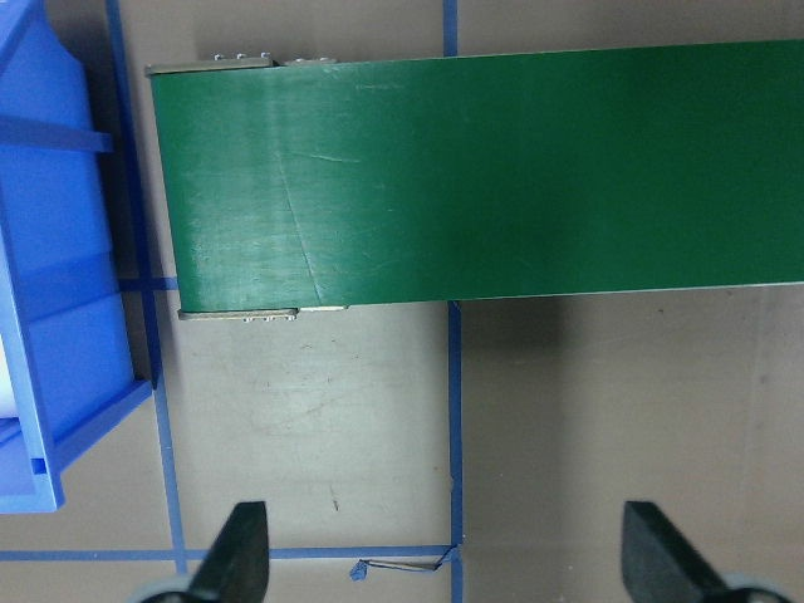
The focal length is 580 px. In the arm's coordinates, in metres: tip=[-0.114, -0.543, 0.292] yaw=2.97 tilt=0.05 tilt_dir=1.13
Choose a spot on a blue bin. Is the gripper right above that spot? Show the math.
Blue bin: at (68, 386)
Spot straight below the gripper: (428, 315)
Gap right in the picture: about -0.235 m
Gap up in the picture: about -0.026 m
Picture right, in the arm's axes = (cos(yaw), sin(yaw)) = (cos(2.97), sin(2.97)) = (-0.985, 0.171)
Picture up, in the arm's axes = (-sin(yaw), cos(yaw)) = (-0.171, -0.985)
Move = gap right * picture right + gap up * picture up = -0.235 * (-0.985, 0.171) + (-0.026) * (-0.171, -0.985) = (0.236, -0.015) m
Goal = tip + move = (-0.114, -0.543) + (0.236, -0.015) = (0.122, -0.558) m
Length of the move = sqrt(0.236^2 + (-0.015)^2) = 0.236 m
Lined up (within 0.02 m)? 0.236 >= 0.02, so no
